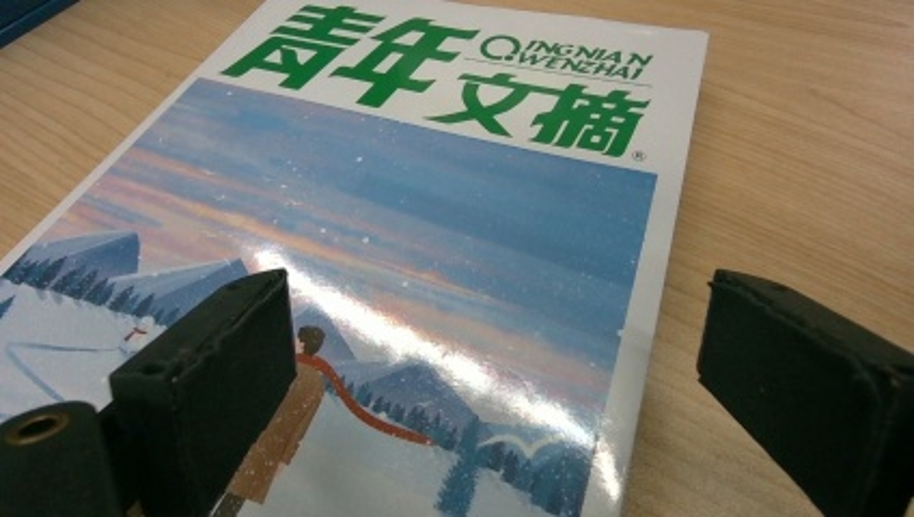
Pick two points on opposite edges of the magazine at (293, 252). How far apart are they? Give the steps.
Real span ~ 18.8 cm
Opposite edges: (40, 224), (661, 294)
Span in the image = sqrt((661 - 40)**2 + (294 - 224)**2) = 625 px
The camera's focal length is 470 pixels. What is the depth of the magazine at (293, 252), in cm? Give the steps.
Depth = focal length * real span / span in the image = 470 * 18.8 / 625 = 14.1 cm
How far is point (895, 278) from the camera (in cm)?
13.6
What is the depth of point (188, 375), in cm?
5.9
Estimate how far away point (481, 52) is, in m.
0.175
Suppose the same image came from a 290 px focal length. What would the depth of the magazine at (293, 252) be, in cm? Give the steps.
Depth = focal length * real span / span in the image = 290 * 18.8 / 625 = 8.7 cm
